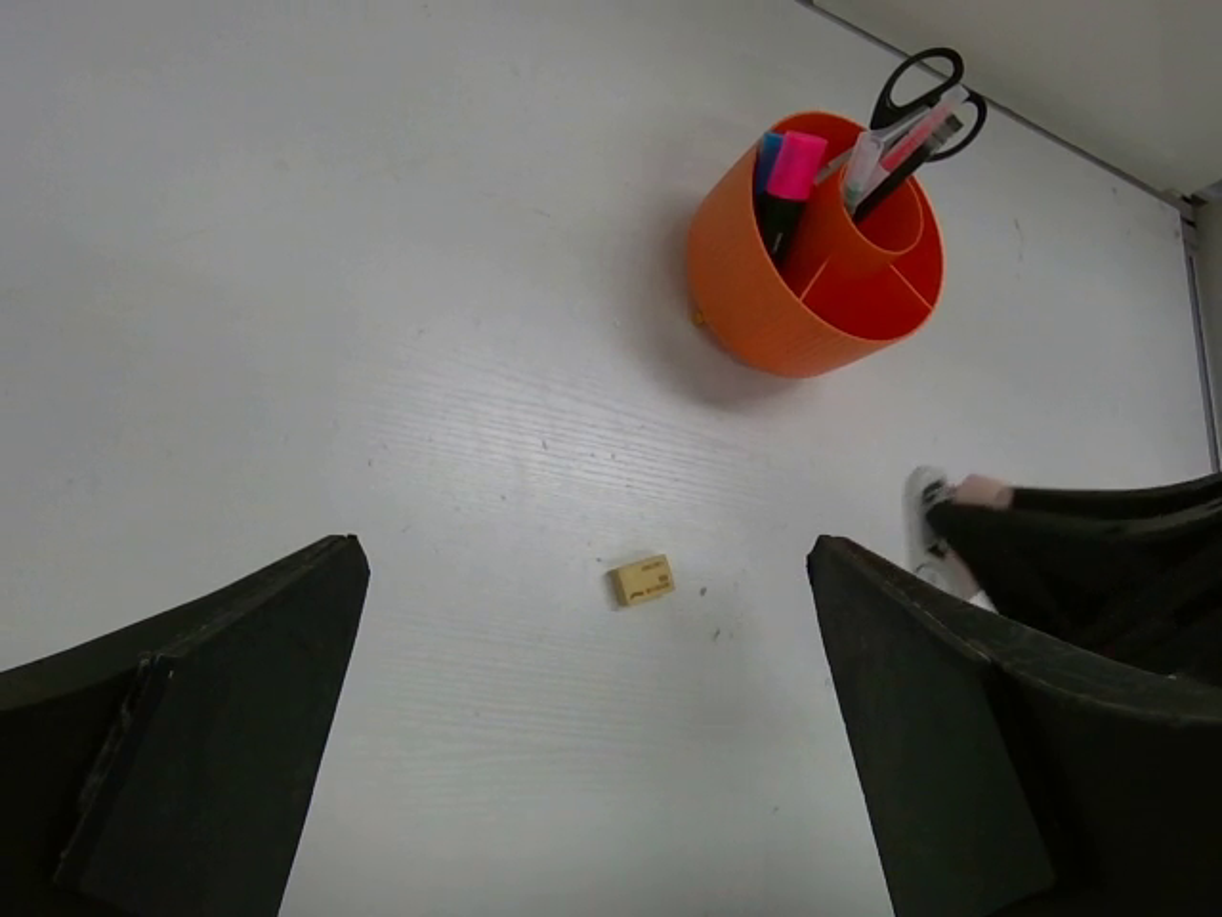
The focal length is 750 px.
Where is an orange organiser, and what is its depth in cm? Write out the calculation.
Pixel: (860, 287)
Edge pixels: (688, 246), (938, 294)
Size in the image = √((938 - 688)² + (294 - 246)²) = 255 px
Physical size ≈ 15.7 cm
Depth = focal length × physical size / size in the image = 750 × 15.7 / 255 = 46.2 cm
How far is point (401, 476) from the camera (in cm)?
39.2
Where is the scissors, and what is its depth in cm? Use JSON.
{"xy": [888, 113], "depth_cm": 45.9}
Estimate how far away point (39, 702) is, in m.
0.07
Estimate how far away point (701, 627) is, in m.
0.45
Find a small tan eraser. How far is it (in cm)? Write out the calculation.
Pixel: (642, 581)
Edge pixels: (615, 589), (672, 572)
Size in the image = √((672 - 615)² + (589 - 572)²) = 59 px
Physical size ≈ 3.5 cm
Depth = focal length × physical size / size in the image = 750 × 3.5 / 59 = 44.5 cm
